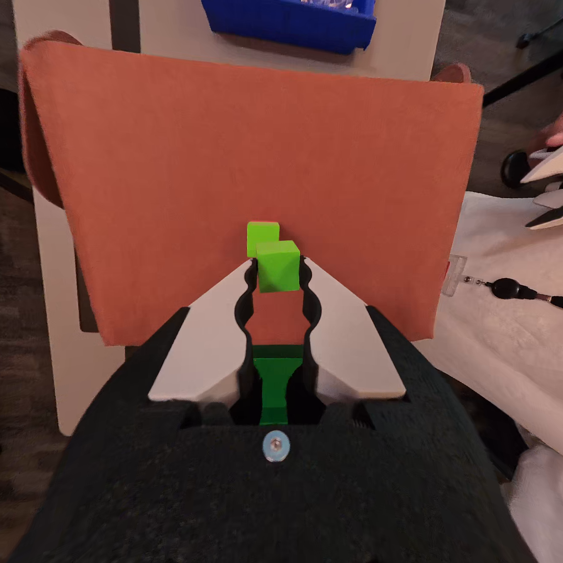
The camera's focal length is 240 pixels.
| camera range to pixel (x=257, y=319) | 10.4in. |
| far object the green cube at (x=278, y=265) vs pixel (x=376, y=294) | Pixel (x=376, y=294). |
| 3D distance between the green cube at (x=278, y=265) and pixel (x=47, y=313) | 24.2in. |
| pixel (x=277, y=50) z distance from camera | 17.6in. |
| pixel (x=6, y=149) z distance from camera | 46.0in. |
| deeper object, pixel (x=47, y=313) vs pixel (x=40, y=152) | Pixel (x=47, y=313). |
